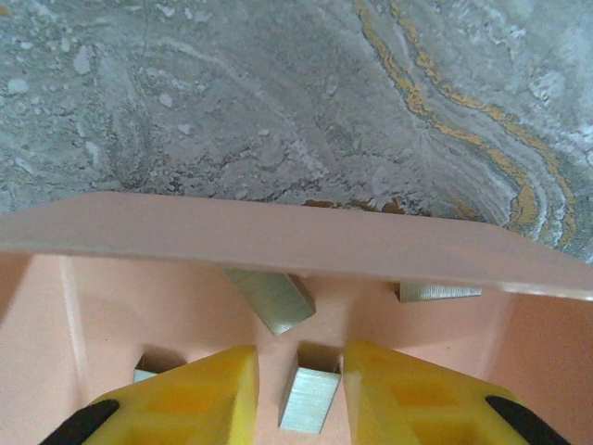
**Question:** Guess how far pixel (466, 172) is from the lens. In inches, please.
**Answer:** 3.3 inches

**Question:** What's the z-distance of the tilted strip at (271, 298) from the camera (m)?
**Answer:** 0.086 metres

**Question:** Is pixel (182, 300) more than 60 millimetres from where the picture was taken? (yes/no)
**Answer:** yes

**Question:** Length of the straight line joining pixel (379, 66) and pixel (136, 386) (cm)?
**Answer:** 8.0 centimetres

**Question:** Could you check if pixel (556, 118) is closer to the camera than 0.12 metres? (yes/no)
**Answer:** yes

